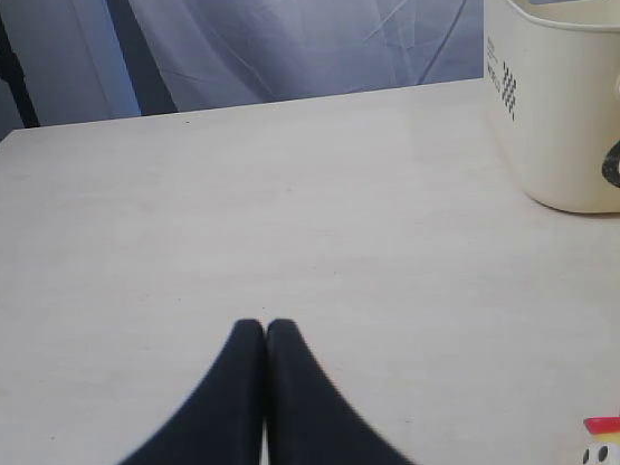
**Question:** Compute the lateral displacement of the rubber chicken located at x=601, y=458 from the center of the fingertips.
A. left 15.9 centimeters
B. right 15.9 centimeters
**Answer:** B

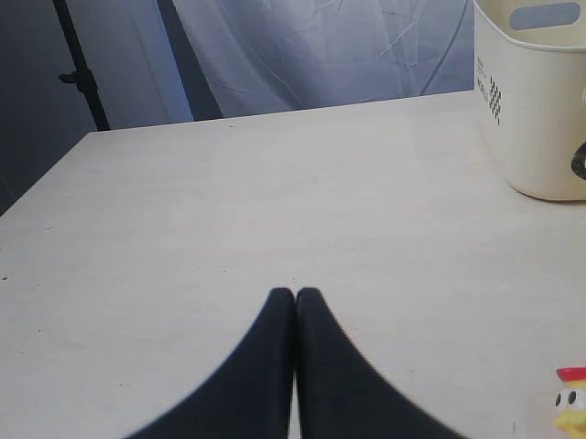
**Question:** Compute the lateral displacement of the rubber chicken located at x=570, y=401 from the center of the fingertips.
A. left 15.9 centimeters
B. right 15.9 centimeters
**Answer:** B

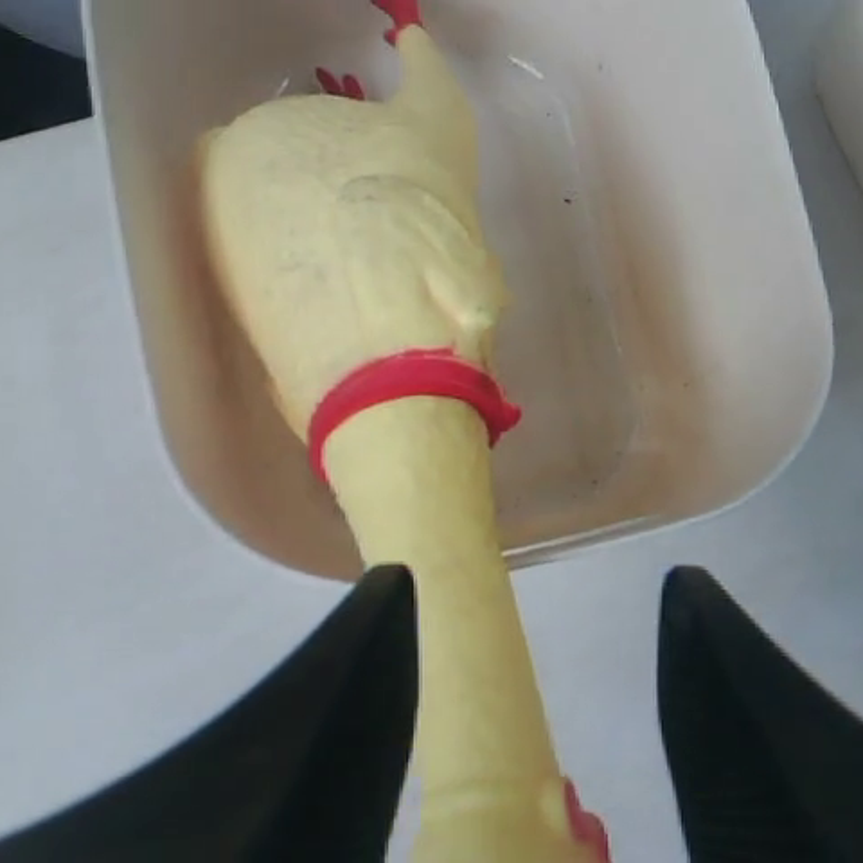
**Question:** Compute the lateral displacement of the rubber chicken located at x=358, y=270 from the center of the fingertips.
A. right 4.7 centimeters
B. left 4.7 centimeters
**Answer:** B

